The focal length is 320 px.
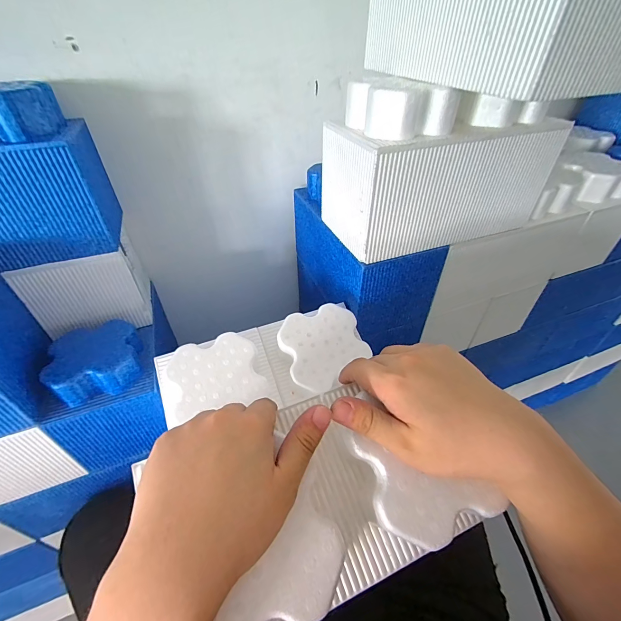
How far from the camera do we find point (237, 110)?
1.821ft

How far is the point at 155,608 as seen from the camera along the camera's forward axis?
14.9 centimetres

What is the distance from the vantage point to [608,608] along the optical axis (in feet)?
0.773

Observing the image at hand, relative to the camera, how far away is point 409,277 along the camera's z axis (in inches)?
19.61

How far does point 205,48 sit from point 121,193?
0.896 feet

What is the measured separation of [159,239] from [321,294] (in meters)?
0.346

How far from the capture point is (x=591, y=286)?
78.8 cm

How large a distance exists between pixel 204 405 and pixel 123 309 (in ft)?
0.882

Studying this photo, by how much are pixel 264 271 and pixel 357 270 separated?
348mm

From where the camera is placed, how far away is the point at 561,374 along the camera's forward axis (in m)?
1.174

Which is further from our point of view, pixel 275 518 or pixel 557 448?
pixel 557 448

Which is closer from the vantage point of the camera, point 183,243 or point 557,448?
point 557,448

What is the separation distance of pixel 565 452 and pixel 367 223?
29.9 cm

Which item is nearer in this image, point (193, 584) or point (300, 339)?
point (193, 584)

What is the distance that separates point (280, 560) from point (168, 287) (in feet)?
2.043

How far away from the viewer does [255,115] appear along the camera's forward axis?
57.0 cm

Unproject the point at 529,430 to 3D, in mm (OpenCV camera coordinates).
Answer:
(147, 80, 214)

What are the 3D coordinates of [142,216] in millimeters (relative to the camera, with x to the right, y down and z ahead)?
(-320, -179, 608)

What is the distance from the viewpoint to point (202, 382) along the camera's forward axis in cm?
39.7

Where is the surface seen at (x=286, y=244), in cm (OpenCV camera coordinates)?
(-5.6, -15.3, 73.6)

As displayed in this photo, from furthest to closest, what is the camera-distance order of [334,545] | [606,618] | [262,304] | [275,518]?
[262,304] > [606,618] > [334,545] > [275,518]

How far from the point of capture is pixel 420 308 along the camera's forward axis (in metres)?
0.570

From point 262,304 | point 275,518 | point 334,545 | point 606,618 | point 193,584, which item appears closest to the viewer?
point 193,584
